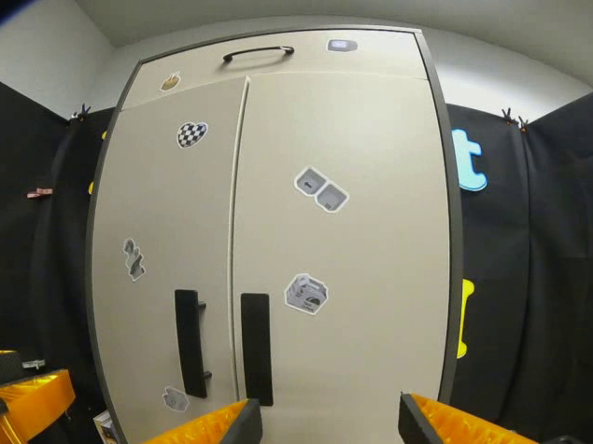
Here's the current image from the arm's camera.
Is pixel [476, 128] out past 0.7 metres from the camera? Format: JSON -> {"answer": true}
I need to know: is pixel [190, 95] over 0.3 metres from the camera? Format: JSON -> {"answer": true}
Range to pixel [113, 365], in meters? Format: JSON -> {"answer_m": 0.349}
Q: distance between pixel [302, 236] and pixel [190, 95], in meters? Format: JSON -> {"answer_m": 0.320}
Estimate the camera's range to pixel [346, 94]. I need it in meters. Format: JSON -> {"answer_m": 0.383}
